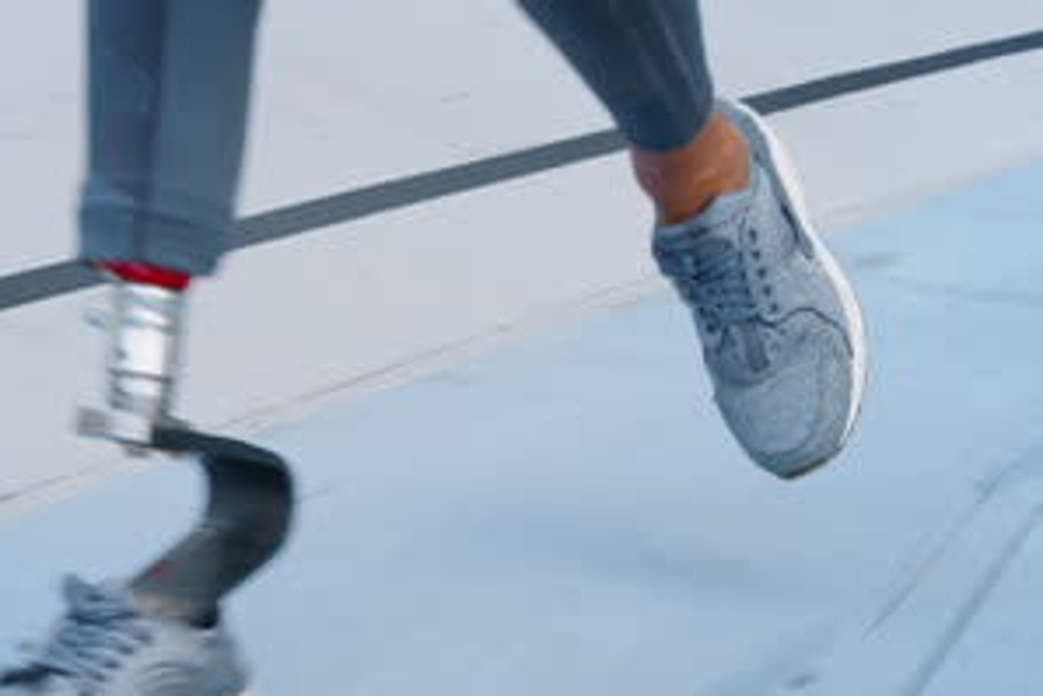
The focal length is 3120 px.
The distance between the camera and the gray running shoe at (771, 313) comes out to 2.05 m.
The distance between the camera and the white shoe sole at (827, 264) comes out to 2.10 m.
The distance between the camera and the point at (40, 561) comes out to 2.15 m.
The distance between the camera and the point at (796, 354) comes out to 2.04 m.
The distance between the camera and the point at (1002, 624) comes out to 1.99 m.
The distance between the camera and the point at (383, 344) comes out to 2.66 m.
